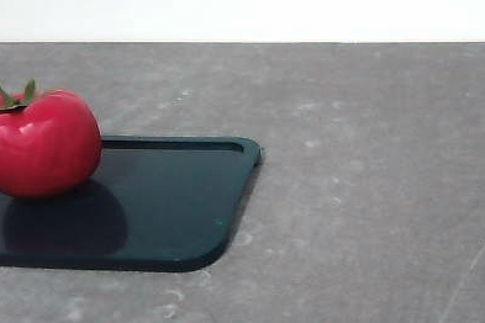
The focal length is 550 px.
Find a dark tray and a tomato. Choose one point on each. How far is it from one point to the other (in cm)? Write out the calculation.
Dark tray: at (156, 210), depth ≈ 37.5 cm
Tomato: at (35, 147), depth ≈ 35.5 cm
Gap across the image ≈ 8.1 cm
Depth gap = 37.5 - 35.5 = 2.0 cm
Straight-line distance = sqrt(gap across the image^2 + depth gap^2) = sqrt(8.1^2 + 2.0^2) = 8.3 cm
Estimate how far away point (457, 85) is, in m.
0.560
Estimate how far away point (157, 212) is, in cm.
37.1
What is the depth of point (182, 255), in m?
0.326
